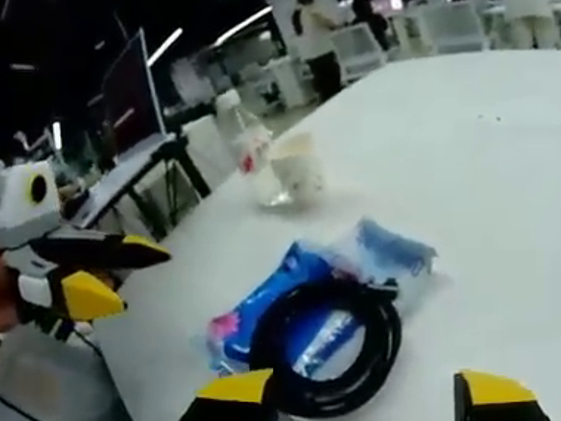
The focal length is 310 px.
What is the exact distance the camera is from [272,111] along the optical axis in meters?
4.222

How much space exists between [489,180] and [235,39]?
515.7 centimetres

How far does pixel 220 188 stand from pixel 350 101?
40.0cm

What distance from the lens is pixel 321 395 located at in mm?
181

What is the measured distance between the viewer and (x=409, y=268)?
0.749ft

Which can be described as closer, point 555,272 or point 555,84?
point 555,272

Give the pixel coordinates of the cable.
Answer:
(329, 347)

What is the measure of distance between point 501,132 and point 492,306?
29.6 centimetres

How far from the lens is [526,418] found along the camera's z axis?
47 millimetres

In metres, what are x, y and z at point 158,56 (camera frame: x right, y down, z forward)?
(-2.052, -2.379, 4.274)

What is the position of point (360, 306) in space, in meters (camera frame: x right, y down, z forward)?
(0.058, 0.071, 0.218)

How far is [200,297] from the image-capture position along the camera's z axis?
37.7cm

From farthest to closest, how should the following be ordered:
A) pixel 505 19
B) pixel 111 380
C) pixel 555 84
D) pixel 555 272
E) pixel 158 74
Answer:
1. pixel 158 74
2. pixel 505 19
3. pixel 555 84
4. pixel 111 380
5. pixel 555 272

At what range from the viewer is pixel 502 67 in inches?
22.26

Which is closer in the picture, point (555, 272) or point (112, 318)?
point (555, 272)

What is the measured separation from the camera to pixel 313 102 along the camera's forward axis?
11.995 feet

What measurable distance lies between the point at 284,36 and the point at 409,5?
2171 millimetres

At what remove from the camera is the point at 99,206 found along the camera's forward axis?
0.519 metres
